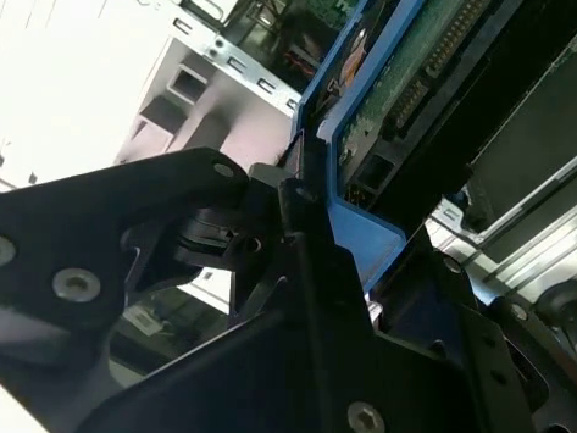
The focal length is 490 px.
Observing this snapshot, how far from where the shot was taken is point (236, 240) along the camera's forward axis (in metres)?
0.114

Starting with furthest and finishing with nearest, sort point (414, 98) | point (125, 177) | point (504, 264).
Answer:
point (504, 264) > point (414, 98) > point (125, 177)

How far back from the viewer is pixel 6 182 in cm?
60.5

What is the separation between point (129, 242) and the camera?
0.305 ft

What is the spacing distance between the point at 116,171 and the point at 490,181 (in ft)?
1.188

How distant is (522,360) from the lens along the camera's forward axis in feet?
0.365

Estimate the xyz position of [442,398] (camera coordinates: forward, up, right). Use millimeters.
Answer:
(84, -32, 27)

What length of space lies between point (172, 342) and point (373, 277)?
2016 millimetres

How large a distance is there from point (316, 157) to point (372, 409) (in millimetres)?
85

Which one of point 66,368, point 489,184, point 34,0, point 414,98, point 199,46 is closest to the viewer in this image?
point 66,368

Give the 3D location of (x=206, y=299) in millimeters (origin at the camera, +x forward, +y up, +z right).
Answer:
(674, -114, -111)

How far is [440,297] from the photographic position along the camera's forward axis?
11.2 cm

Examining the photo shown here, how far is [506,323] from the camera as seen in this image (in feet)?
0.384

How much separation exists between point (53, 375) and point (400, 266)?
0.095 m

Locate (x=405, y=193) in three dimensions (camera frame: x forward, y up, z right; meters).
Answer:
(0.127, 0.006, 0.031)

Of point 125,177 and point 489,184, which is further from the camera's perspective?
point 489,184

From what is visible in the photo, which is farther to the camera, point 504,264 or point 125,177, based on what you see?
point 504,264

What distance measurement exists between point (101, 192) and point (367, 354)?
0.055 m

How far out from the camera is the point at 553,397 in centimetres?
10.2

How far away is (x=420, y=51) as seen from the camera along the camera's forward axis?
4.57 inches

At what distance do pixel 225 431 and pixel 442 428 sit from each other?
1.44 inches

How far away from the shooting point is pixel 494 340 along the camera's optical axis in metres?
0.096

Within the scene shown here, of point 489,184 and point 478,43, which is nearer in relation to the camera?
point 478,43
